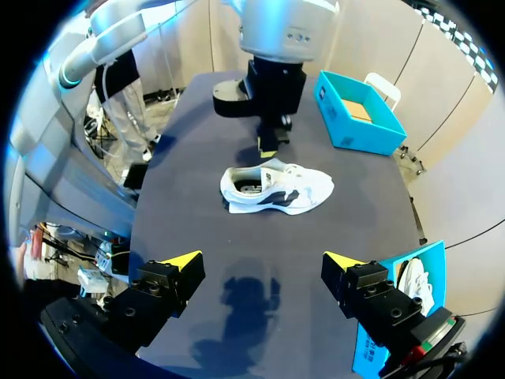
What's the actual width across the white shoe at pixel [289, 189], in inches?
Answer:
4.7 in
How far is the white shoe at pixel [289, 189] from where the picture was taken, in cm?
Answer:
36.2 cm
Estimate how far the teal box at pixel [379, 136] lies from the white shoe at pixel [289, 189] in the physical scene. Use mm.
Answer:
420 mm
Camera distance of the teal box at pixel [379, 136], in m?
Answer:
0.462 m
